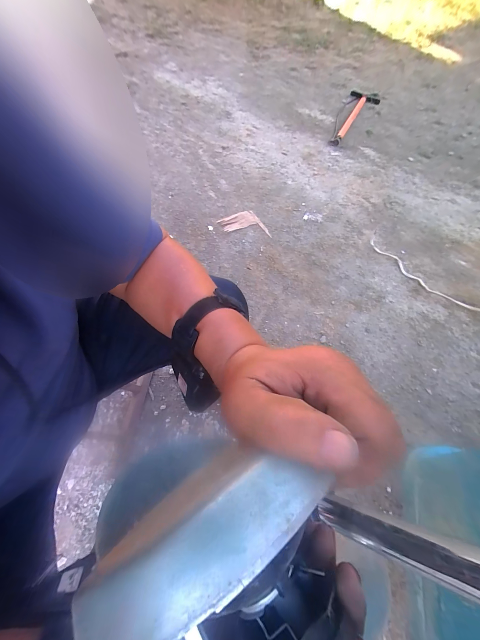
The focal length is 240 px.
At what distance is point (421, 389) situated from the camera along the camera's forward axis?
2.474ft

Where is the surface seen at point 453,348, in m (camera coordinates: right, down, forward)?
(0.710, 0.095, 0.812)

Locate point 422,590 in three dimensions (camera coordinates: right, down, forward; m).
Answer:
(0.292, 0.432, 0.390)

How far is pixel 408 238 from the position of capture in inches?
40.28

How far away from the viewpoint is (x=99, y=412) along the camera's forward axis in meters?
0.724

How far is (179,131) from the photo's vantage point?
4.773 feet

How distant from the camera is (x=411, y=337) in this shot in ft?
2.721

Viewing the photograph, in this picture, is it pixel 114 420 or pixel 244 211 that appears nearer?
pixel 114 420

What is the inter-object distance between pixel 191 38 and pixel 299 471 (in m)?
2.943

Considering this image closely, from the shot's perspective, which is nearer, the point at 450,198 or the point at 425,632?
the point at 425,632

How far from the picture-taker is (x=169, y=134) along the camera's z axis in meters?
1.422

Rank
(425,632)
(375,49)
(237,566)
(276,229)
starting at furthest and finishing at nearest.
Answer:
(375,49), (276,229), (425,632), (237,566)

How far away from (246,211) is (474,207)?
3.363ft

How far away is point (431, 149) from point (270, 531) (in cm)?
183.6

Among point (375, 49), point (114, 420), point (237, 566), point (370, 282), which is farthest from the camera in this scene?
point (375, 49)

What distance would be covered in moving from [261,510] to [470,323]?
3.611ft

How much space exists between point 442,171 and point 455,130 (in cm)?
38.1

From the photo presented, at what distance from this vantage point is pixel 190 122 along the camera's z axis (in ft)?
4.824

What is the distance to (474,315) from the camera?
86.2 centimetres

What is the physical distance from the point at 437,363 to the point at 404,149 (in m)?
1.164

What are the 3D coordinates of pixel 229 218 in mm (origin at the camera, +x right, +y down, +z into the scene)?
(-45, -449, 1084)

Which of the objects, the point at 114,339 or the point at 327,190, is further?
the point at 327,190

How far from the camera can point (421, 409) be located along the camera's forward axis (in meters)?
0.731
